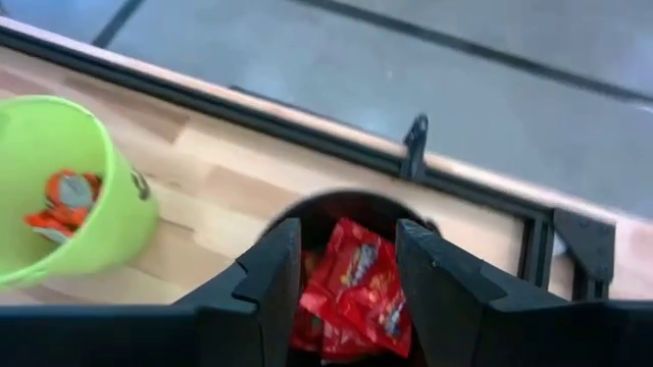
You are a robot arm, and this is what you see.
1. Report fingertip-to-black cup near (347, 209) range.
15.3 cm.
